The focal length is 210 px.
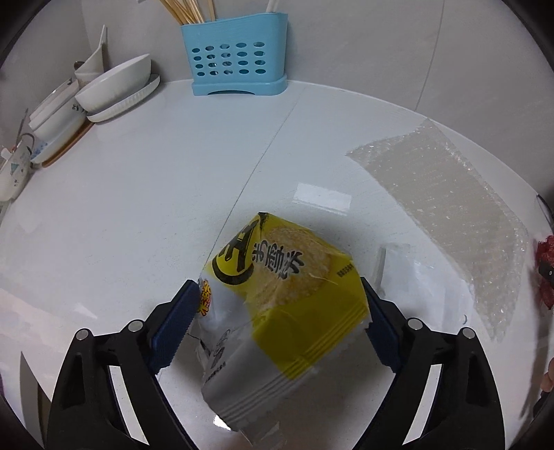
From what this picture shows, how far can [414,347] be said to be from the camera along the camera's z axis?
0.179 feet

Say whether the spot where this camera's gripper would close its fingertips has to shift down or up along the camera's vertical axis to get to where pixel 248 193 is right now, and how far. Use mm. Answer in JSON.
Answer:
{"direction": "up", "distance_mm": 62}

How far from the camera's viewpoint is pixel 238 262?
0.345 feet

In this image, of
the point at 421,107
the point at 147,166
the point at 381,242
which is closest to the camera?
the point at 381,242

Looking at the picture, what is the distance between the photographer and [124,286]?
0.412ft

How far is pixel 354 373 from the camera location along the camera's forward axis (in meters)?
0.097

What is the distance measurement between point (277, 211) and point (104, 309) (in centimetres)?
15.8

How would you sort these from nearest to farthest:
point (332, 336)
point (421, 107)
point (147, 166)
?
1. point (332, 336)
2. point (147, 166)
3. point (421, 107)

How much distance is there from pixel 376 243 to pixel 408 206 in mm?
54

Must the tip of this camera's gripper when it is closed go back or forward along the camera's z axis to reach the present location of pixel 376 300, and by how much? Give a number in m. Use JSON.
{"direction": "back", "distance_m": 0.043}

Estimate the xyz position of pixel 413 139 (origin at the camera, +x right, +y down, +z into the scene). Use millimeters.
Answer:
(174, -111, 210)

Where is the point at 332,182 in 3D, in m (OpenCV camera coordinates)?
(0.049, -0.038, 0.174)

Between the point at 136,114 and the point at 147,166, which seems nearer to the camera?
the point at 147,166

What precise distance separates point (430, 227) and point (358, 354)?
0.395ft

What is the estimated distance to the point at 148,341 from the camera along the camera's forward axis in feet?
0.204

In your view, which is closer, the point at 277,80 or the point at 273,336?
the point at 273,336

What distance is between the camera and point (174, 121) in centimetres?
24.4

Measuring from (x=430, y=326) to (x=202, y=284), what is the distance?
151mm

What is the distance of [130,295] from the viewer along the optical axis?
0.402 ft

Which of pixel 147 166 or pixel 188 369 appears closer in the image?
pixel 188 369

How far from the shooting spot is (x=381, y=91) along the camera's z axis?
0.876ft

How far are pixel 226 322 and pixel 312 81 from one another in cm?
36.9

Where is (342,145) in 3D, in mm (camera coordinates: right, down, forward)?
(71, -85, 203)

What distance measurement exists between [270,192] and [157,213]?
0.097 meters

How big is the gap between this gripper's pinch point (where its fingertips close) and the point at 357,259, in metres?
0.058

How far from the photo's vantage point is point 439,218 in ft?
0.491

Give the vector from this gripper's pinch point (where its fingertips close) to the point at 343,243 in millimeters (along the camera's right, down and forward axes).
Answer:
(48, -23, 13)
